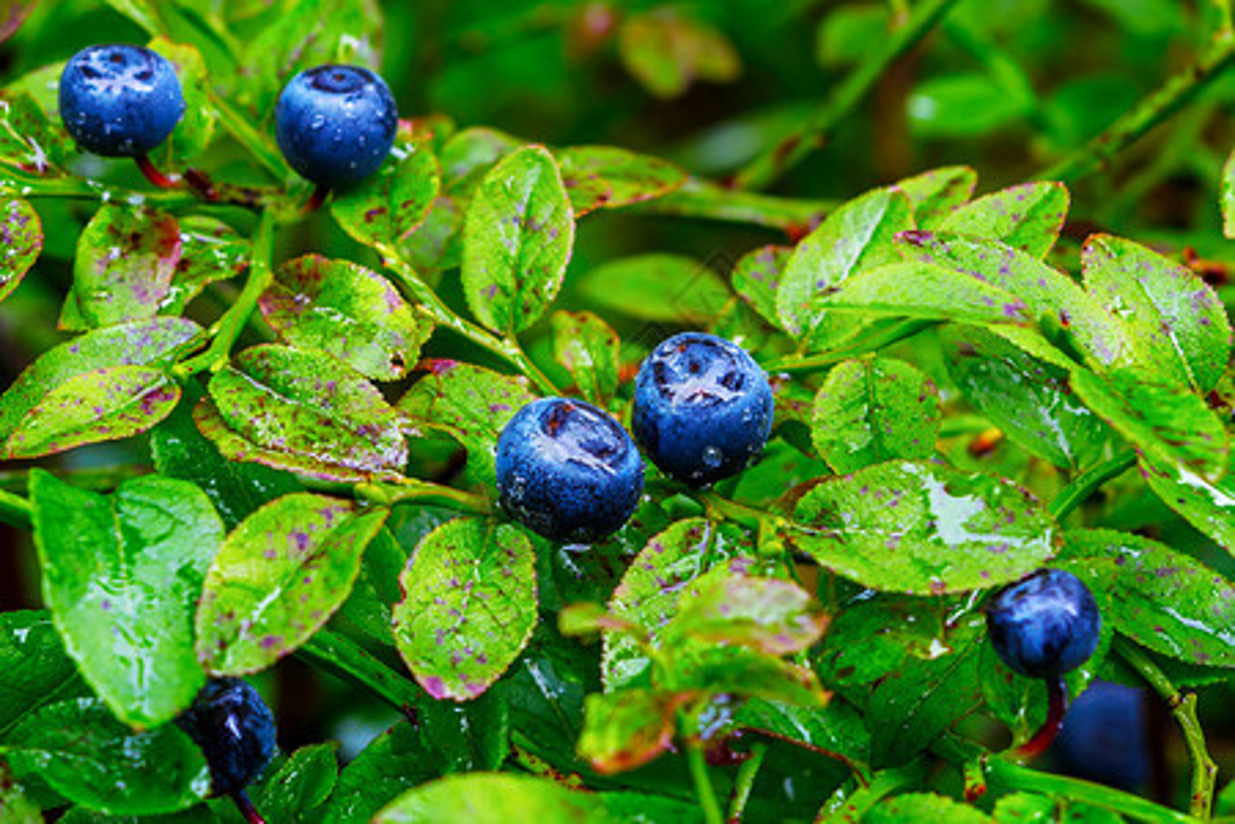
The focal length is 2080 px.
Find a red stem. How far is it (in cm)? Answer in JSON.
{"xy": [1049, 721], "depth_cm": 11.2}
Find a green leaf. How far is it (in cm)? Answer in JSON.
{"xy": [923, 528], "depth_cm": 11.0}
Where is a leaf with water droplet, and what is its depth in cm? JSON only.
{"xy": [281, 580], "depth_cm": 10.7}
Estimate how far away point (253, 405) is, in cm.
11.7
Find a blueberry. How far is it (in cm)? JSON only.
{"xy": [701, 407], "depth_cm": 11.3}
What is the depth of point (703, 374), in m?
0.114
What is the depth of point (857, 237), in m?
0.131
